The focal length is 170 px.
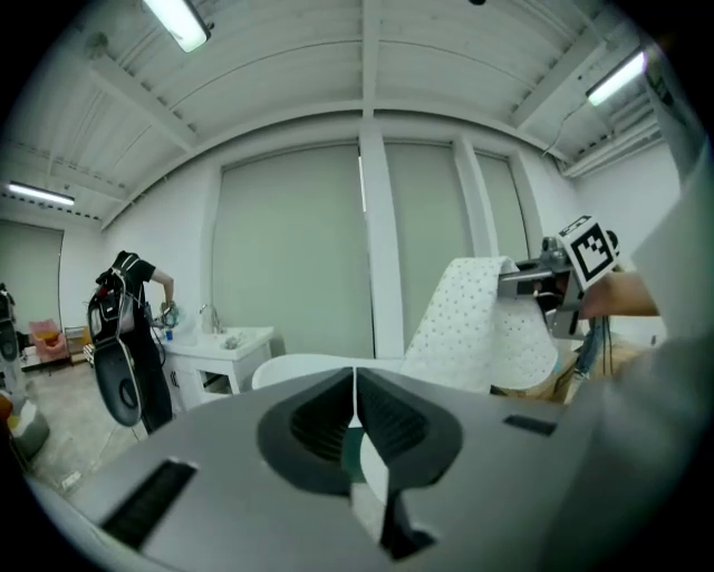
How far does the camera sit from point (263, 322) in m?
1.40

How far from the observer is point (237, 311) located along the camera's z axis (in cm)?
140.9

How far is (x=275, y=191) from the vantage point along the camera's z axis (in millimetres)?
1428

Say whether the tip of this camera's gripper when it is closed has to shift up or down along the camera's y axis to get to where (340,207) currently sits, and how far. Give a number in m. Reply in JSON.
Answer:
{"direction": "up", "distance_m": 0.757}

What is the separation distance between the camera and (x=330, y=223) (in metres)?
1.41

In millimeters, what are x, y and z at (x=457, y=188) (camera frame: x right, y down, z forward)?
(1011, -988, 1411)

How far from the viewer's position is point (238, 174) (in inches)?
56.73

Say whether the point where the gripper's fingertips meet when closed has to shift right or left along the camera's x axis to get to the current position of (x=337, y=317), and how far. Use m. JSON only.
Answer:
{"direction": "left", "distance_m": 0.178}

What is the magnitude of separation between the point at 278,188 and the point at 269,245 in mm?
588

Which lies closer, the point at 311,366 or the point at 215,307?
the point at 311,366

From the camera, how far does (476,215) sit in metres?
1.29

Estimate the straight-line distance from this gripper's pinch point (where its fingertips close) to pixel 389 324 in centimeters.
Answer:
119.7

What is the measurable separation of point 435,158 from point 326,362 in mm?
2166

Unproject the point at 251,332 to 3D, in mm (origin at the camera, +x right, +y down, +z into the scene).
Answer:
(-849, 371, 1194)

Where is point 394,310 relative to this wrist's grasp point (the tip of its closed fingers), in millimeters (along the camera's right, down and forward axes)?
(273, 130, 1150)

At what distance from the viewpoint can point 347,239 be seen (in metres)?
1.41

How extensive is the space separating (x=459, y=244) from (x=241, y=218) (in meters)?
2.13

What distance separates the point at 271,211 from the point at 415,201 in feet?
4.44

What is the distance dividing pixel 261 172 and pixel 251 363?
1806 mm

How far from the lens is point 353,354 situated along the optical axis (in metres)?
1.39

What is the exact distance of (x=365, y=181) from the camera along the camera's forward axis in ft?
4.28

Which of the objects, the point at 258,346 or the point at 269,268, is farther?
the point at 269,268

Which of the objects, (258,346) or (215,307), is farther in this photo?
(215,307)

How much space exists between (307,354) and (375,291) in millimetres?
691

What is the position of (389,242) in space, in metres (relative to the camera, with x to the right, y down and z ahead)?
(0.252, -0.337, 1.278)
